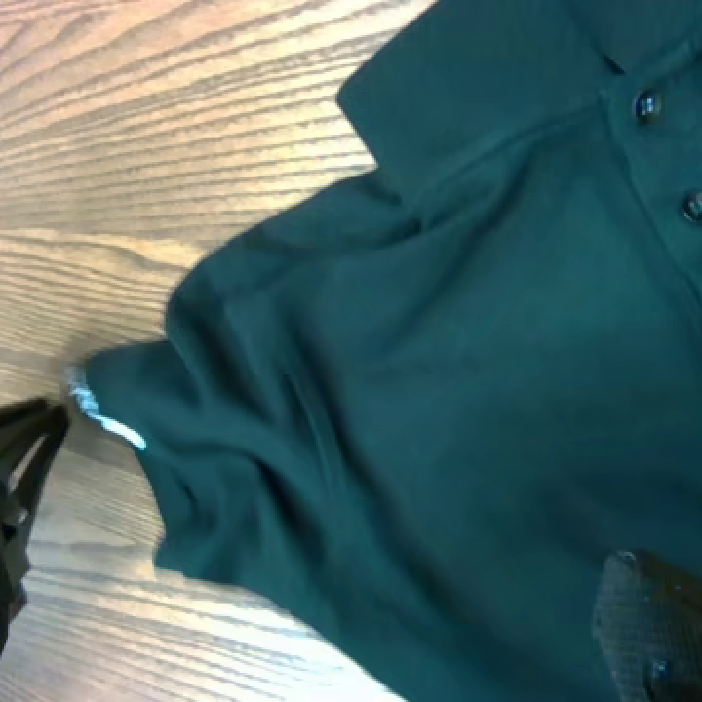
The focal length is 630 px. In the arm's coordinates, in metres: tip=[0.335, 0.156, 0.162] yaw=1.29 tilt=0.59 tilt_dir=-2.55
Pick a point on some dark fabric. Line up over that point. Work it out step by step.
Dark fabric: at (461, 396)
Going straight down, the gripper lands at: (504, 415)
Offset right in the image ≈ -0.017 m
Offset up in the image ≈ 0.006 m
Image right, in the arm's axes = (cos(yaw), sin(yaw)) = (cos(1.29), sin(1.29)) = (0.277, 0.961)
Image up, in the arm's axes = (-sin(yaw), cos(yaw)) = (-0.961, 0.277)
Move = offset right × image right + offset up × image up = -0.017 × (0.277, 0.961) + 0.006 × (-0.961, 0.277) = (-0.010, -0.015) m
New position = tip + move = (0.335, 0.156) + (-0.010, -0.015) = (0.325, 0.141) m
Length of the move = √((-0.010)² + (-0.015)²) = 0.018 m
Lined up before moving (within 0.02 m)? 0.018 < 0.02, so yes
